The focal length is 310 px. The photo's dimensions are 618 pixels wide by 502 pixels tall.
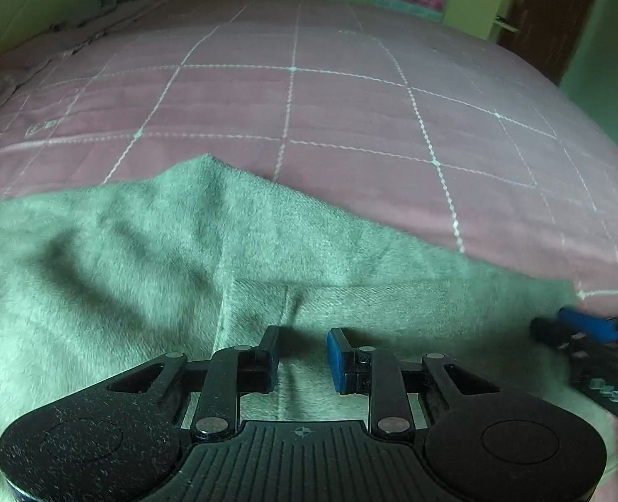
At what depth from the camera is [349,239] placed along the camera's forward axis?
0.20 m

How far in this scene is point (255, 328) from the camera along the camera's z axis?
0.15m

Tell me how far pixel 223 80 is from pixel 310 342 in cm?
33.5

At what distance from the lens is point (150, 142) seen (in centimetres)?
25.7

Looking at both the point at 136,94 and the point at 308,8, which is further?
the point at 308,8

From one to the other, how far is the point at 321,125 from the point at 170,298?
0.22 metres

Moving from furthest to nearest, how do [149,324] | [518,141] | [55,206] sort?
[518,141] > [55,206] > [149,324]

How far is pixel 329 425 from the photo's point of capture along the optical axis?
62 mm

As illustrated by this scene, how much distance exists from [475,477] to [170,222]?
19.8cm

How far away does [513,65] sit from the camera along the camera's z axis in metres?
0.76

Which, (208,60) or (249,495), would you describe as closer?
(249,495)

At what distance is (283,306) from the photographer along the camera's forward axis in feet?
0.53

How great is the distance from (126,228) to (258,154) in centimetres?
12.7

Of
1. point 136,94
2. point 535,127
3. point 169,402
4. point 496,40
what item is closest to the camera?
point 169,402

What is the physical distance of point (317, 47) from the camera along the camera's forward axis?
44.6 cm

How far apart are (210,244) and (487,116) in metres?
0.45

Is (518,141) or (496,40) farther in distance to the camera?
(496,40)

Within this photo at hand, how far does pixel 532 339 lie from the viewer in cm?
16.7

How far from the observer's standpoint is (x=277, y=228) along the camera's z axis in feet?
0.63

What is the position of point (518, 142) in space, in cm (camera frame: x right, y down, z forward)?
(30.8, -16.3, 36.3)

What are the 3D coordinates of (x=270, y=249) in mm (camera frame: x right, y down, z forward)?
(-23, -1, 186)

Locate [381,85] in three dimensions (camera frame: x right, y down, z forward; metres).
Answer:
(0.100, -0.229, 0.377)

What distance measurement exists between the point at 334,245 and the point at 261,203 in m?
0.06
